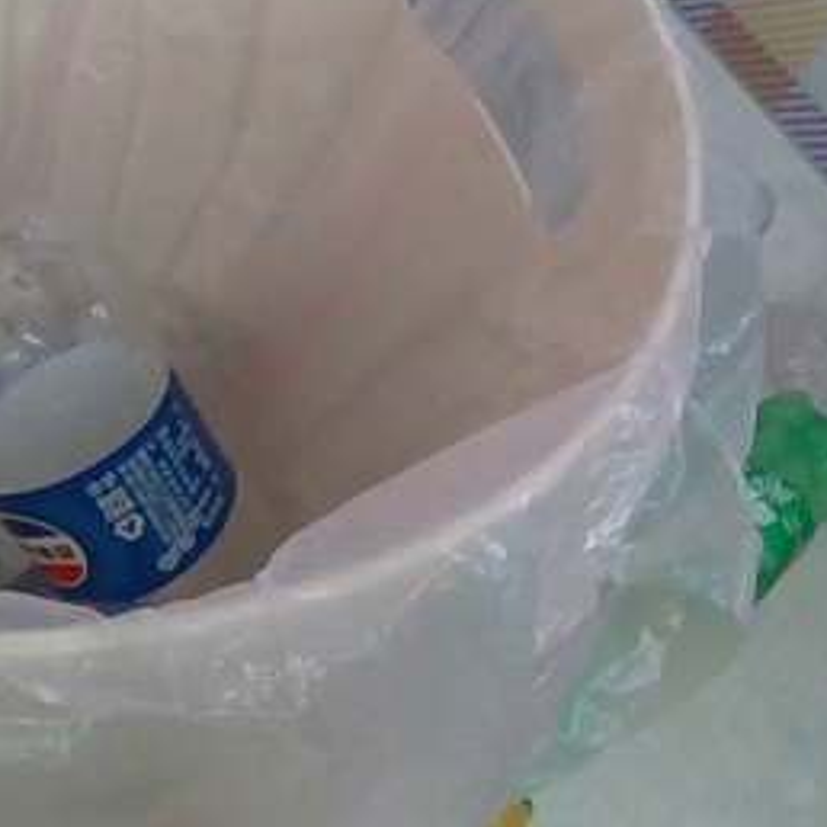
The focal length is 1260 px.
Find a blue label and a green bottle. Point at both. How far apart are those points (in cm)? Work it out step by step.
Blue label: pixel (116, 530), depth ≈ 30.3 cm
Green bottle: pixel (806, 450), depth ≈ 54.9 cm
Offset across the image ≈ 24.8 cm
Depth offset = 54.9 - 30.3 = 24.6 cm
Straight-line distance = √(offset across the image² + depth offset²) = √(24.8² + 24.6²) = 34.9 cm
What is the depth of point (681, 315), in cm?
19.3
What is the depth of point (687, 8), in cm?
95.2
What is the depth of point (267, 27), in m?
0.339
